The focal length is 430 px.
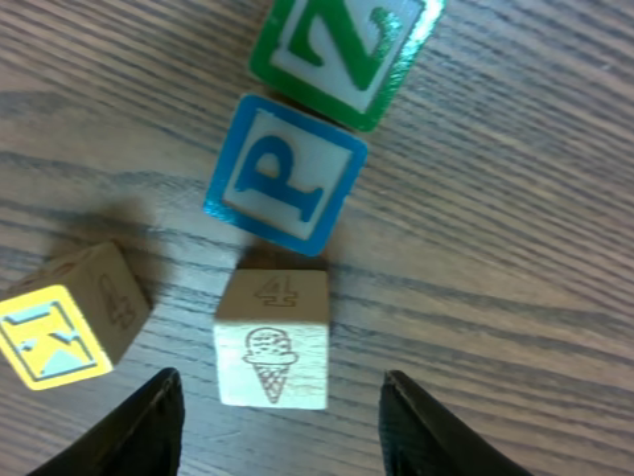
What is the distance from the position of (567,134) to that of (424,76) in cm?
4.2

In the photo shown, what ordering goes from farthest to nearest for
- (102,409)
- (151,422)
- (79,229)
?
(102,409) > (79,229) > (151,422)

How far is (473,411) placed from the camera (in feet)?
0.52

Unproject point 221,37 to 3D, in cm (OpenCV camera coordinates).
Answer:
(-2.6, -5.3, 11.2)

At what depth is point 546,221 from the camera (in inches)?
5.13

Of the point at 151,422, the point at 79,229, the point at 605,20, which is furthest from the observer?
the point at 79,229

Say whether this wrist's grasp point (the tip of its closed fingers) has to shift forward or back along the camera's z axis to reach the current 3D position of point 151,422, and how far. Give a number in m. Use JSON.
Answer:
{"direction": "back", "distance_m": 0.023}

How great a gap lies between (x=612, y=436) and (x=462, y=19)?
0.493 ft

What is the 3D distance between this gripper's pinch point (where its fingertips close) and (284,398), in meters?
0.03

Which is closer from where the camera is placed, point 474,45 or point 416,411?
point 416,411

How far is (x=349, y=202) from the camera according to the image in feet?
0.42

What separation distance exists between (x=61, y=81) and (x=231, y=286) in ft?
0.25

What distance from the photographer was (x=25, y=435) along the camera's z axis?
16.7cm

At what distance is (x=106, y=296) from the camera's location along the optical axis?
0.12 metres

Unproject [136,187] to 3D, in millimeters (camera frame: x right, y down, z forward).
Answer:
(-55, -16, 127)

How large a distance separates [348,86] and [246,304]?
62 millimetres

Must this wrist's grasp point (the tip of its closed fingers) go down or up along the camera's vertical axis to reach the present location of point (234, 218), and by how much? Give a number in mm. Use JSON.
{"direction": "up", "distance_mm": 39}

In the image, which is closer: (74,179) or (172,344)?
(74,179)

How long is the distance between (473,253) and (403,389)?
6.5cm

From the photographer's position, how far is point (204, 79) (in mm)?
115

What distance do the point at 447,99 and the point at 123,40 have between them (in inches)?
3.50

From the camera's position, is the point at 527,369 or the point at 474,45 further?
the point at 527,369

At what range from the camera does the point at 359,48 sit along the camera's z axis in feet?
0.28

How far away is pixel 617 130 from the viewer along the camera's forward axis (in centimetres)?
12.0

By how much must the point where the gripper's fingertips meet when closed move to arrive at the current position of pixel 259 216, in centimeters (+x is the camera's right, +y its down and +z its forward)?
(-0.5, -3.9, 0.4)

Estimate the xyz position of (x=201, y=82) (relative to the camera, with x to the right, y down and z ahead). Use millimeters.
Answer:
(-32, -43, 116)

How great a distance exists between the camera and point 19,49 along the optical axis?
0.11 m
